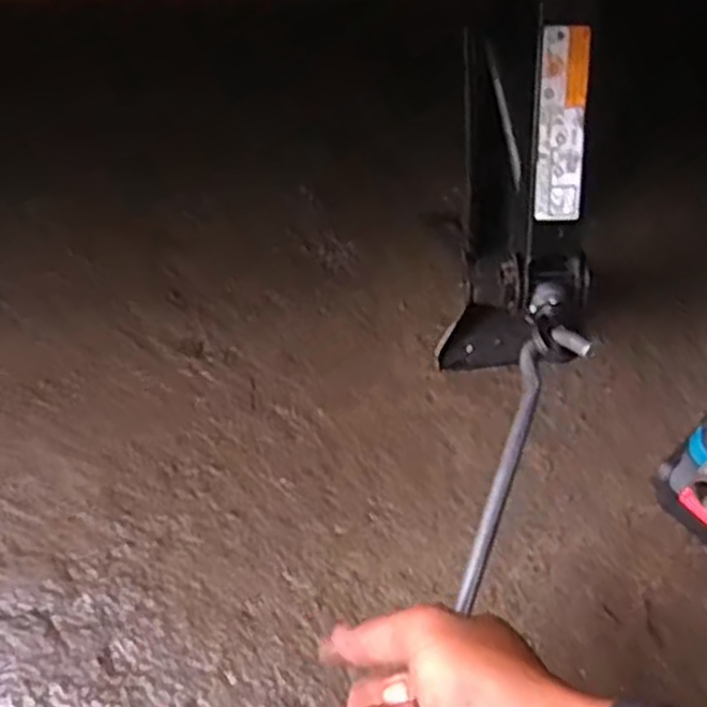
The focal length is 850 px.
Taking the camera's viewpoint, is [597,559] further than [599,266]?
No

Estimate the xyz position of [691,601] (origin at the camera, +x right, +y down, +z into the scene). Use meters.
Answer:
(0.218, 0.160, 0.516)

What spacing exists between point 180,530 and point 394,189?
0.321 metres

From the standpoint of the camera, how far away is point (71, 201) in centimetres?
70.5

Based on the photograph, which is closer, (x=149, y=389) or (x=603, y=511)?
(x=603, y=511)

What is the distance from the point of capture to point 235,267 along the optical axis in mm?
661

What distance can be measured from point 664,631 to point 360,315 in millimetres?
307

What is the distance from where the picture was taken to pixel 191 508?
22.57 inches

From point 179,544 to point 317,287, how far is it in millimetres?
212

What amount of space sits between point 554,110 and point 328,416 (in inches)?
10.59

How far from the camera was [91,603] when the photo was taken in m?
0.545

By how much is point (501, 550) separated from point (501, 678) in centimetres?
25.0

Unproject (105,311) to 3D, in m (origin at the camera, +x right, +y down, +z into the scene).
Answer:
(-0.178, -0.029, 0.652)

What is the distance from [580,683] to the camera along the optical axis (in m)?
0.502

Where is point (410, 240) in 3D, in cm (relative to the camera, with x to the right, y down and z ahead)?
(4.6, -8.6, 66.8)

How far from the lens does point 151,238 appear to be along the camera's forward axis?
67.8cm

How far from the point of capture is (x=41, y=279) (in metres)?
0.672

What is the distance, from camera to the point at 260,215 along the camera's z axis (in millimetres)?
681

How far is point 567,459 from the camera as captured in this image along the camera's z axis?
0.568 metres

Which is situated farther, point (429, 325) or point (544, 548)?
point (429, 325)

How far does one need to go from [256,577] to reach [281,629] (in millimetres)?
38
